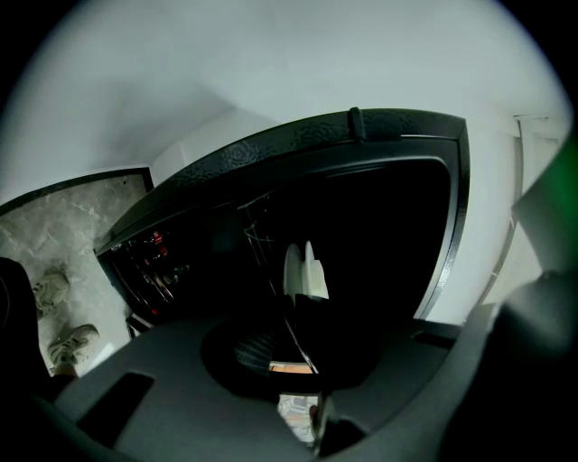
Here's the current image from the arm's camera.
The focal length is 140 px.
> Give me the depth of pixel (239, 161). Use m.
0.08 metres
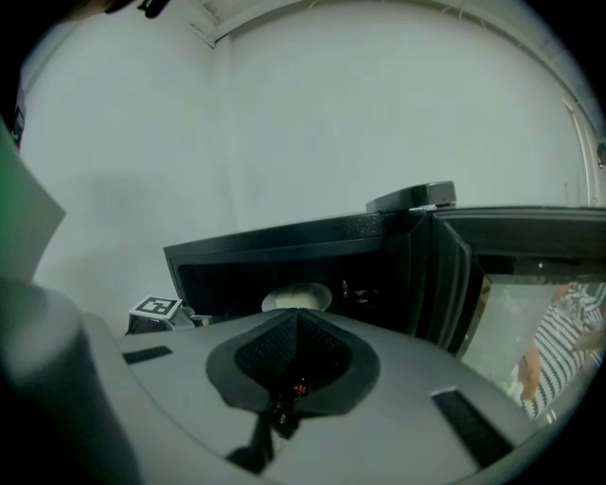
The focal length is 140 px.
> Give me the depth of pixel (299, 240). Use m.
0.14 metres
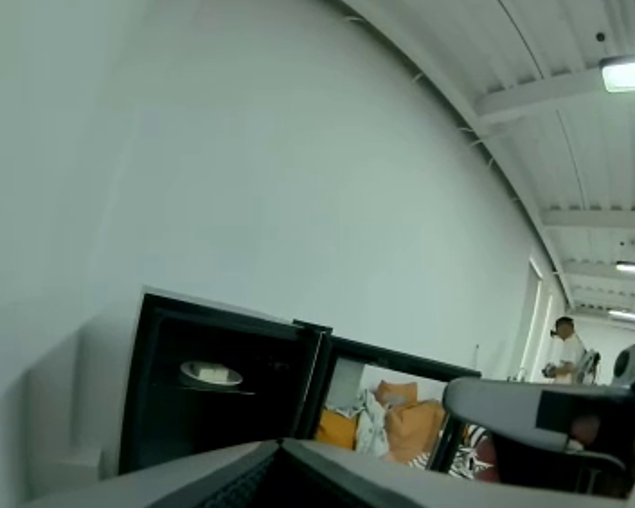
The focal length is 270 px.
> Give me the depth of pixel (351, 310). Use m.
1.29 metres
